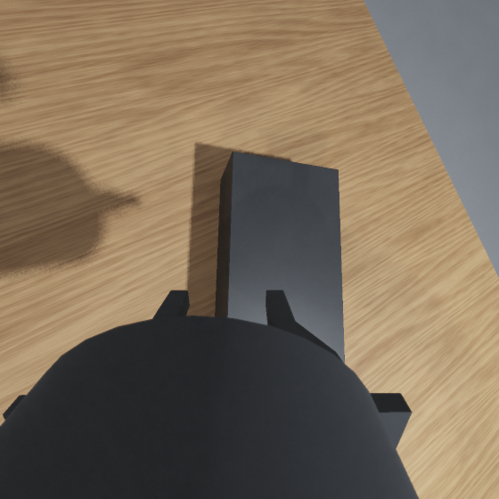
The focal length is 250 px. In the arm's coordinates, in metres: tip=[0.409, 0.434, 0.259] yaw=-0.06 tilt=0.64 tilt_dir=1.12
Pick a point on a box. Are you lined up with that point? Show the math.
Box: pixel (281, 243)
Spot straight below the gripper: (197, 291)
Error right in the picture ≈ 0.071 m
Error up in the picture ≈ 0.046 m
Picture right, in the arm's axes = (cos(yaw), sin(yaw)) = (cos(-0.06), sin(-0.06)) = (0.998, -0.060)
Picture up, in the arm's axes = (-sin(yaw), cos(yaw)) = (0.060, 0.998)
Move = error right · picture right + error up · picture up = 0.071 · (0.998, -0.060) + 0.046 · (0.060, 0.998) = (0.074, 0.042) m
Target = tip + move = (0.409, 0.434) + (0.074, 0.042) = (0.483, 0.476) m
Length of the move = √(0.074² + 0.042²) = 0.085 m
Lined up (within 0.02 m)? 0.085 ≥ 0.02, so no
